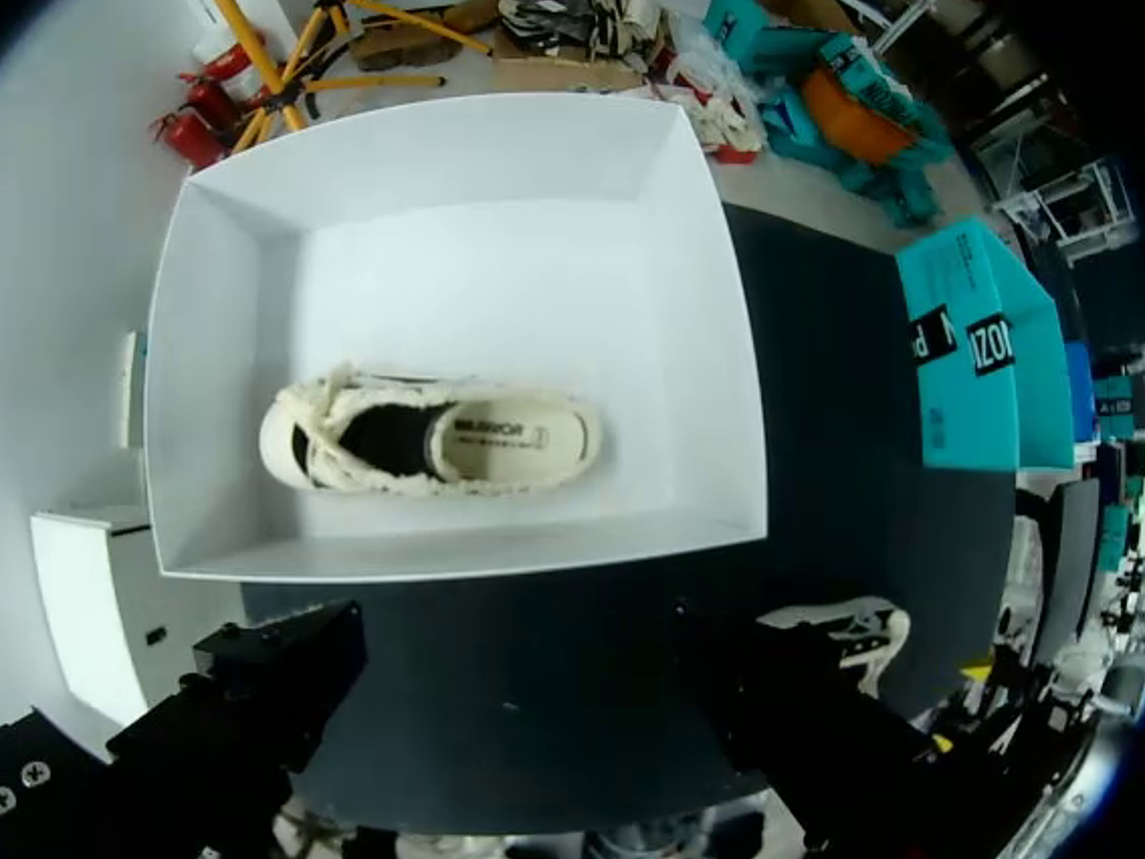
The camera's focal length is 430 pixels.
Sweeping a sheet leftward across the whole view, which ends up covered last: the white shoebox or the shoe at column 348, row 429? The shoe.
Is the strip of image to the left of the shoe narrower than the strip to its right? Yes.
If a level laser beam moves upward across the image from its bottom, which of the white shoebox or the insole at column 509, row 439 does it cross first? The insole.
